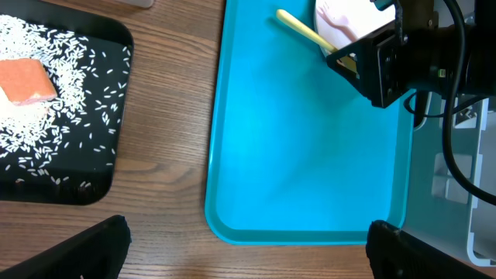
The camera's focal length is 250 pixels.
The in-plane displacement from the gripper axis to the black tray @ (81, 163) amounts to 18.3 cm left and 7.1 cm down.
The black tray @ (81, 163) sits 25.5 cm from the gripper's fingertips.
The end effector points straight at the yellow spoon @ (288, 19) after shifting 5.1 cm right and 6.9 cm up.
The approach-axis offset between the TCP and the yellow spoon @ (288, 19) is 28.9 cm.
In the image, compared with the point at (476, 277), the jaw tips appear higher.
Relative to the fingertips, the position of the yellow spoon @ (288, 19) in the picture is higher.
